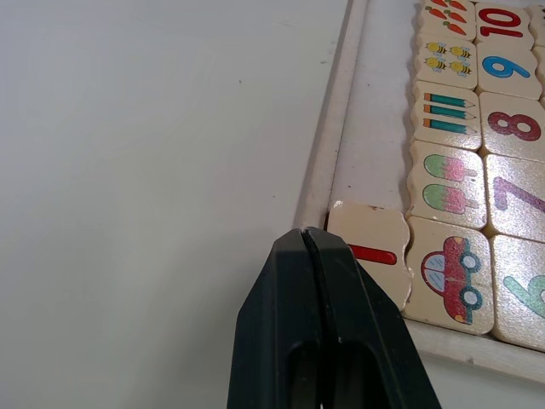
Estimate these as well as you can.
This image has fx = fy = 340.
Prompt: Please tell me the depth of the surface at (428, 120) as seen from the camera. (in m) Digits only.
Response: 0.141

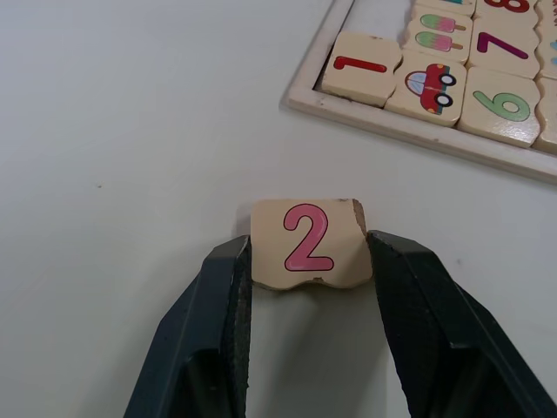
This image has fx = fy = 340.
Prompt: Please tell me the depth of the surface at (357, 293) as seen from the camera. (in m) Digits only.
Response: 0.100

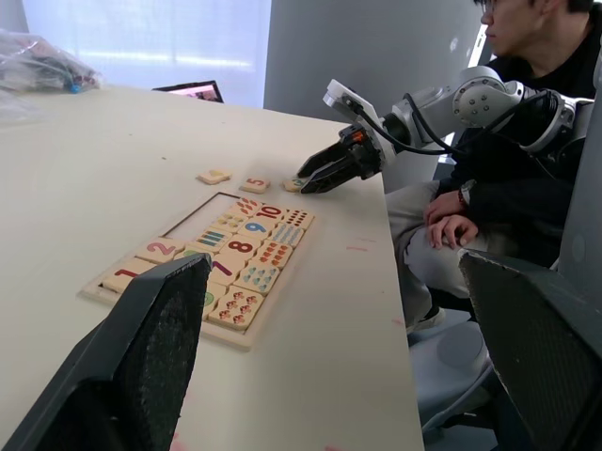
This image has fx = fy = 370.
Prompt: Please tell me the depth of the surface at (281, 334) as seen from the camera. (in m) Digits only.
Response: 0.249

